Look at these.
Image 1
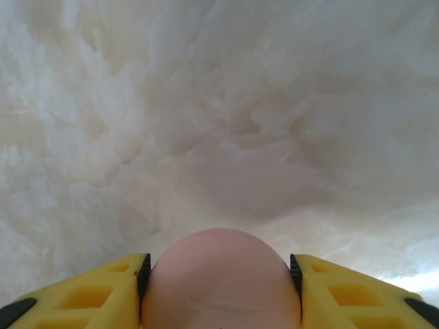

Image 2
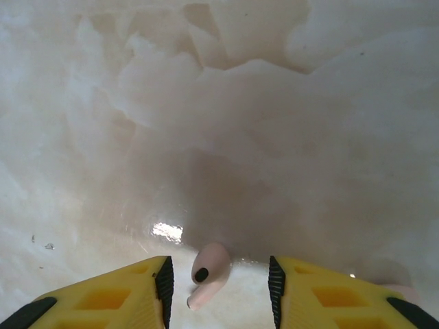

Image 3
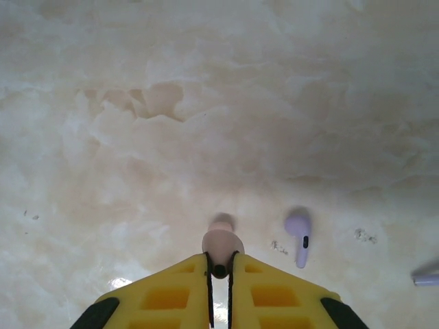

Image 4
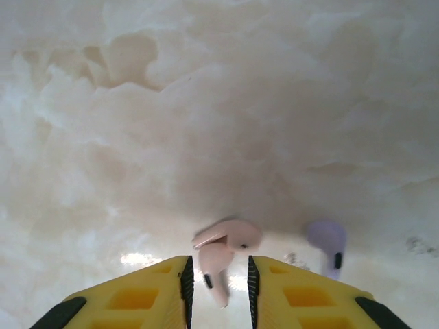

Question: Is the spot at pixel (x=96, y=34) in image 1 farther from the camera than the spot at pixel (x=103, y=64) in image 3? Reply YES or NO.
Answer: NO

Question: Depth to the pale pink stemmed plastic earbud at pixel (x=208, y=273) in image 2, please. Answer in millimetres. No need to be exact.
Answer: 90 millimetres

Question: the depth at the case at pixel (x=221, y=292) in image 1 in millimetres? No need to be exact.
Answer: 76 millimetres

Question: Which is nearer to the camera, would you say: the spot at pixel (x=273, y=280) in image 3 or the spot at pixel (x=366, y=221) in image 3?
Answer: the spot at pixel (x=273, y=280) in image 3

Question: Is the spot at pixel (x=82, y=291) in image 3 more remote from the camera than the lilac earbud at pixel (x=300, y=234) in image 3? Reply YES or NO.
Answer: YES

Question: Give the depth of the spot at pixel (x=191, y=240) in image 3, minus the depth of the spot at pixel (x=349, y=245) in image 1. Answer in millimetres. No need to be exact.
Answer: 73 millimetres

